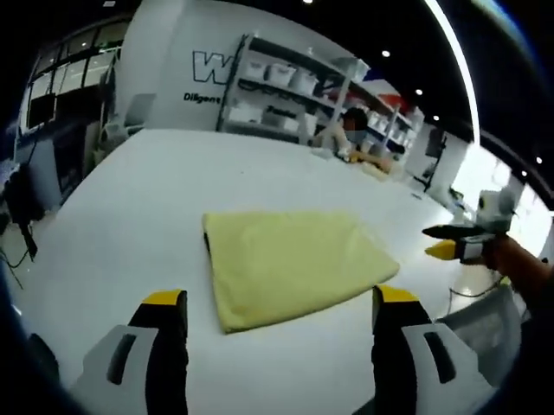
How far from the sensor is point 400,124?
11.980 feet

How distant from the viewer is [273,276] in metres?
0.248

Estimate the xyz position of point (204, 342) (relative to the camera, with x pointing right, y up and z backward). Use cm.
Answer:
(-8.0, -14.2, -14.2)

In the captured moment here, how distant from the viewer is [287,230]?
349 millimetres

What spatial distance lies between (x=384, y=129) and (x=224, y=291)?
12.845ft

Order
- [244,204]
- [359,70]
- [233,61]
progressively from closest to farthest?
[244,204], [233,61], [359,70]

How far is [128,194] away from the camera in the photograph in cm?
29.3

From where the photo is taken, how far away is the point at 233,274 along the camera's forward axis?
230 mm

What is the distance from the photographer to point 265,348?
0.156 metres

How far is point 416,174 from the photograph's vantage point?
13.477 feet

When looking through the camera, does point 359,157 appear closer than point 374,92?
Yes

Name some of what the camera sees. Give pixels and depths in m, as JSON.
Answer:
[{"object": "pale yellow garment", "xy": [290, 264], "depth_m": 0.277}, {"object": "person", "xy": [351, 130], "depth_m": 1.440}, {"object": "white table", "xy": [130, 207], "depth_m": 0.264}]

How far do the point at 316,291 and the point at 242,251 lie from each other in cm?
12.6

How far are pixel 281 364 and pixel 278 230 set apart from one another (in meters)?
0.234

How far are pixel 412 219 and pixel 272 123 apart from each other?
2547 mm

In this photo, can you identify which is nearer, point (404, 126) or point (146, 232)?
point (146, 232)

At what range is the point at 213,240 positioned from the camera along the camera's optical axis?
27.1 cm

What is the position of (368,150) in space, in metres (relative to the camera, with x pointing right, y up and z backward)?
(1.645, 1.085, -3.094)
